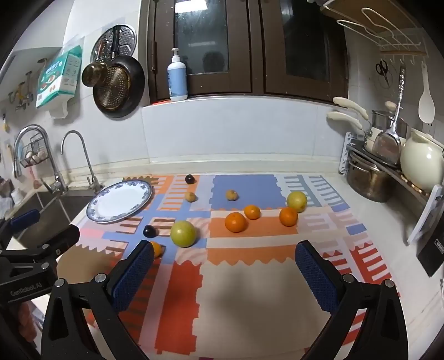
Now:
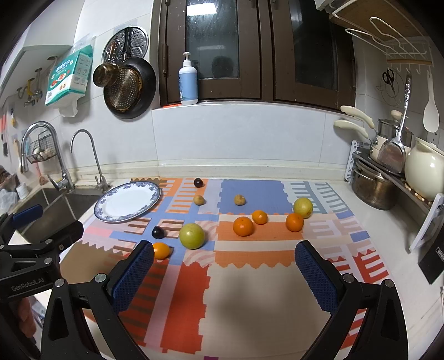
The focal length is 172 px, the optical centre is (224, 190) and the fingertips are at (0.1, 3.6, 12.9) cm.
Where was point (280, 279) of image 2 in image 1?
[276, 275]
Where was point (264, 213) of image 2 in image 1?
[256, 208]
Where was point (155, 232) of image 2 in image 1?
[147, 231]
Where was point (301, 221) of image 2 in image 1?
[295, 215]
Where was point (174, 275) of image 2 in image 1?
[167, 274]
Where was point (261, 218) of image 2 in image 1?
[253, 213]
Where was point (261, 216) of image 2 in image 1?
[253, 211]
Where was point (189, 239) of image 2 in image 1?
[180, 237]
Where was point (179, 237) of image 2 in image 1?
[170, 235]
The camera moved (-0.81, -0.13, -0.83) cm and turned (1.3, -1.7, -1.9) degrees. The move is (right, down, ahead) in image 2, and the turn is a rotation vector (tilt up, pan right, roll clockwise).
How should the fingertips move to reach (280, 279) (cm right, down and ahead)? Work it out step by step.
In image 1: (276, 275)
Lens distortion: too large to triangulate
Estimated depth ≈ 24.0 cm
Right of the camera ≈ 9.0 cm
Down from the camera ≈ 14.3 cm
Offset = (right, down, depth) - fingertips = (9.0, 14.3, 24.0) - (0.1, 3.6, 12.9) = (8.9, 10.7, 11.1) cm
Between the fingers? no
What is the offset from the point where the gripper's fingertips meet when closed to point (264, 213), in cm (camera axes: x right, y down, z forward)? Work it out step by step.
In image 1: (256, 208)
Lens distortion: small
Without the rotation = (256, 208) rotated by (-1.3, 1.7, 1.9) degrees = (261, 213)
Parallax in x = 261 - 264 = -3 px, too small to triangulate
Estimated depth ≈ 35.7 cm
Right of the camera ≈ 8.4 cm
Down from the camera ≈ 4.9 cm
Offset = (right, down, depth) - fingertips = (8.4, 4.9, 35.7) - (0.1, 3.6, 12.9) = (8.3, 1.3, 22.8) cm
Between the fingers? no
